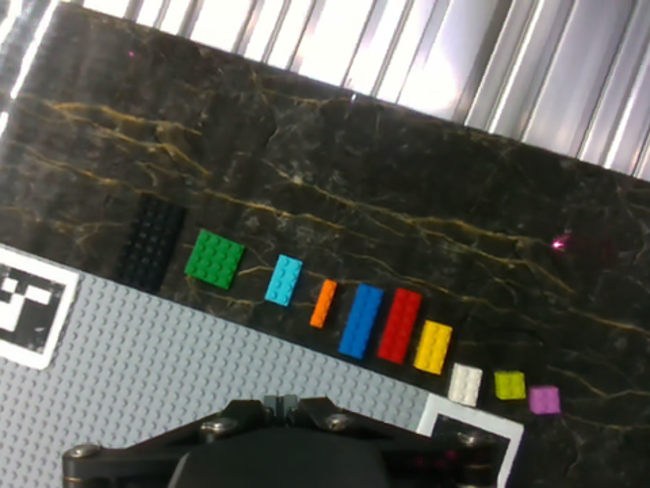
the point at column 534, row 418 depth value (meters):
0.416
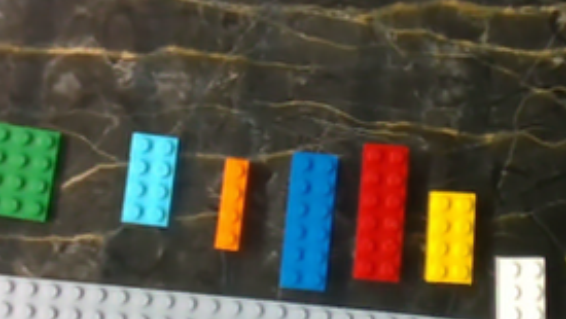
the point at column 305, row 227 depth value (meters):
0.327
